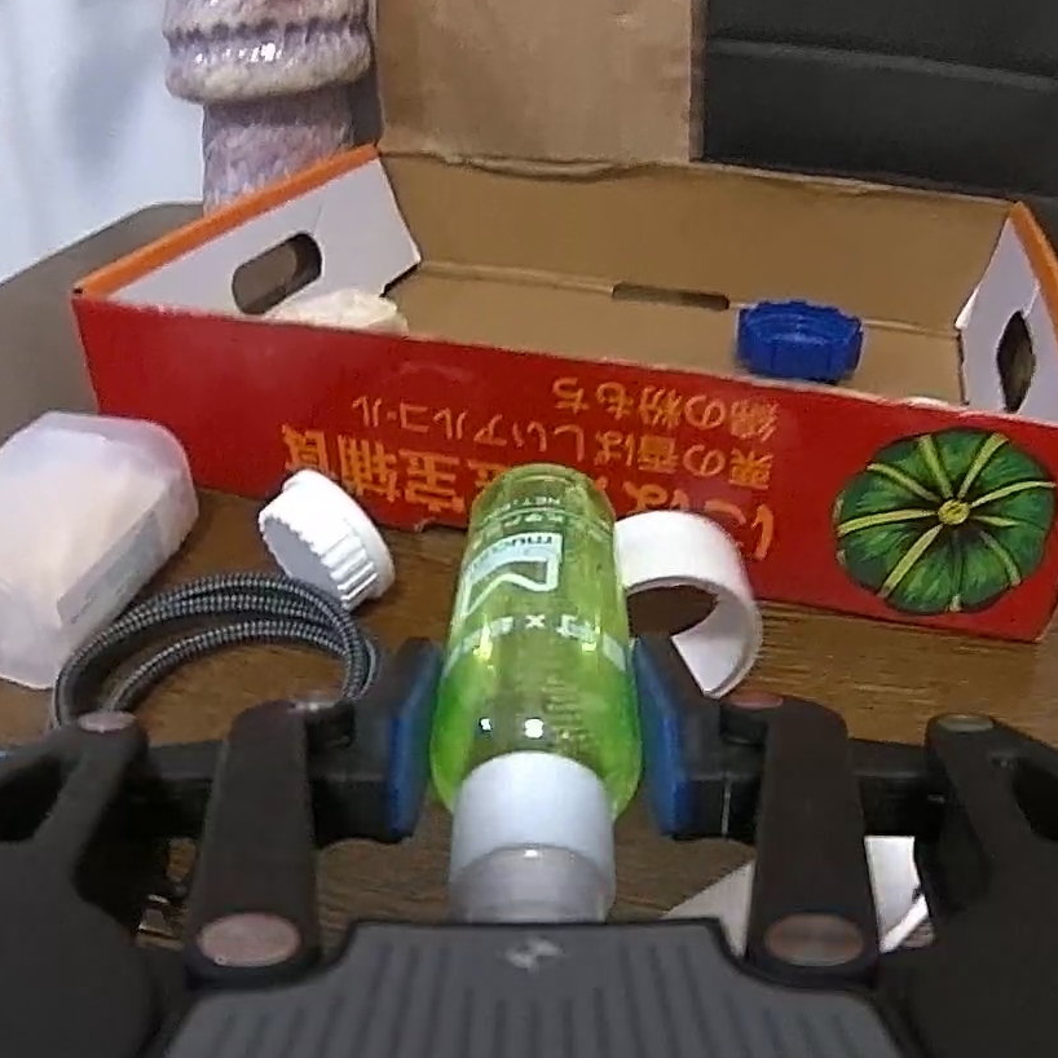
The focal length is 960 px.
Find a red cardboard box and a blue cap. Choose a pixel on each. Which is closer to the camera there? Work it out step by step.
Red cardboard box: pixel (573, 305), depth ≈ 46.5 cm
Blue cap: pixel (781, 340), depth ≈ 37.6 cm
Comparison: 37.6 < 46.5
Closer: blue cap
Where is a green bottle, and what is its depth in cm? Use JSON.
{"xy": [537, 743], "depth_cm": 11.2}
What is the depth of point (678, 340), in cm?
42.9
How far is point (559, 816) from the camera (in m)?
0.10
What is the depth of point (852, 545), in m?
0.25
